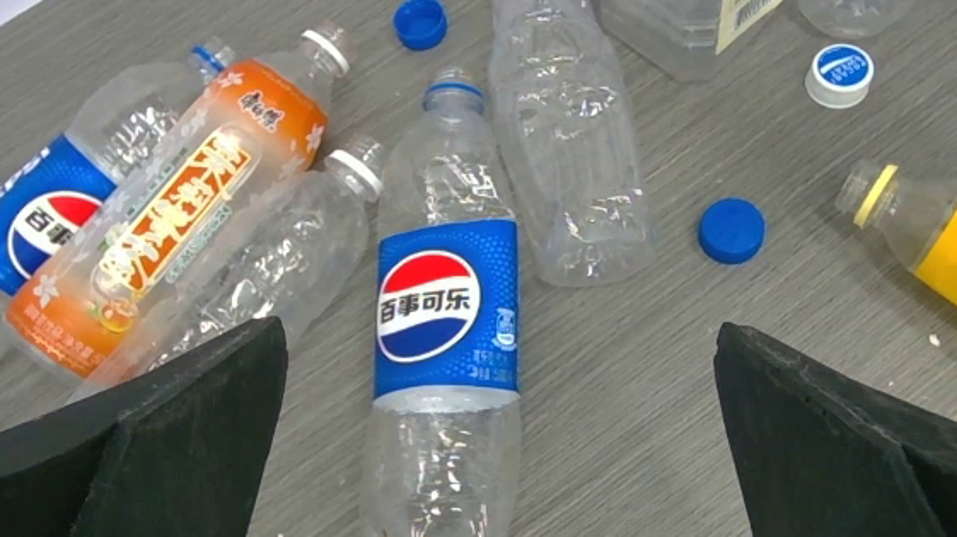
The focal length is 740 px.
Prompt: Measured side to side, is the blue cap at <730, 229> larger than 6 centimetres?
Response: No.

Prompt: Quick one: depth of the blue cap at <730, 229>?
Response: It's about 34.6 centimetres away.

